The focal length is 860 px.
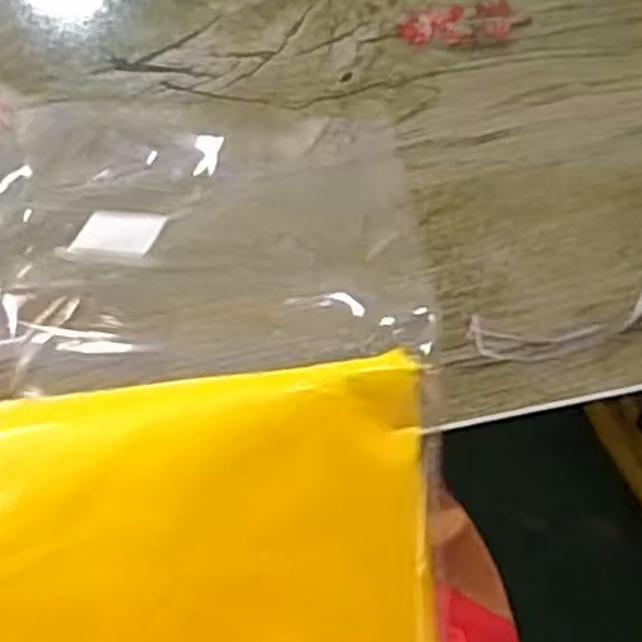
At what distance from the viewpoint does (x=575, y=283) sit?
0.48 metres

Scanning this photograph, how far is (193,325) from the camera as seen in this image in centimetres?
42.5

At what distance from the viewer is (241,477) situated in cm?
29.4

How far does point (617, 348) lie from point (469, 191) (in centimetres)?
10.9

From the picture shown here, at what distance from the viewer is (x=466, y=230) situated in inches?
18.36

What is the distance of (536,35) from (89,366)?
0.31 m

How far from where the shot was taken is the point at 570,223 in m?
0.48

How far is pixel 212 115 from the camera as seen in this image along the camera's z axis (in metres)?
0.46

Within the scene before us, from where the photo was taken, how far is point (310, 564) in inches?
11.64

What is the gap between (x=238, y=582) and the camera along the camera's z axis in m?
0.29

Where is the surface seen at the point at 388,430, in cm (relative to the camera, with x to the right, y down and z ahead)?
(2.1, 3.7, 30.0)

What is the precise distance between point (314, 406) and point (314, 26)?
271mm

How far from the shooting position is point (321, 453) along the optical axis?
29.7 centimetres

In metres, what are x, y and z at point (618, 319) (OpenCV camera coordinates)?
(0.147, -0.001, 0.476)

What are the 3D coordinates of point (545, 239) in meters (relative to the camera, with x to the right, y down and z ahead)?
(0.112, -0.042, 0.476)
